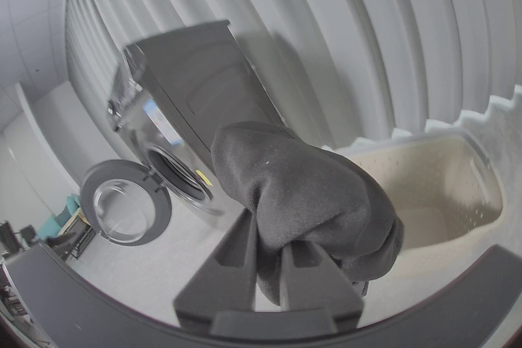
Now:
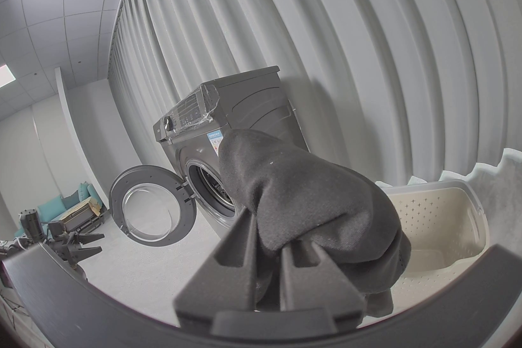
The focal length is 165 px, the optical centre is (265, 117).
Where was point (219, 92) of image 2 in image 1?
[145, 53]
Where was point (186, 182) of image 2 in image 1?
[152, 170]
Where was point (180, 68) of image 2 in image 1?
hidden
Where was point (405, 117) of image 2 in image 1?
[381, 64]
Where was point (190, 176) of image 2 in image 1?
[153, 162]
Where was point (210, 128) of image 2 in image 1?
[144, 100]
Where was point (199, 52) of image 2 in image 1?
[148, 26]
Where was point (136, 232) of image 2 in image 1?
[113, 233]
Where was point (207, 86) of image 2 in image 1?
[130, 48]
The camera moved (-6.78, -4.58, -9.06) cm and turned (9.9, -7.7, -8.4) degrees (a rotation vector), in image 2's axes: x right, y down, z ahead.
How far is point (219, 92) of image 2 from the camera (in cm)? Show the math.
Same point in image 1: (145, 53)
Lens distortion: too large to triangulate
Depth by eye ≈ 44.1 cm
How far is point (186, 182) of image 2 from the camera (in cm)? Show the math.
Same point in image 1: (152, 170)
Lens distortion: too large to triangulate
Depth by eye ≈ 76.0 cm
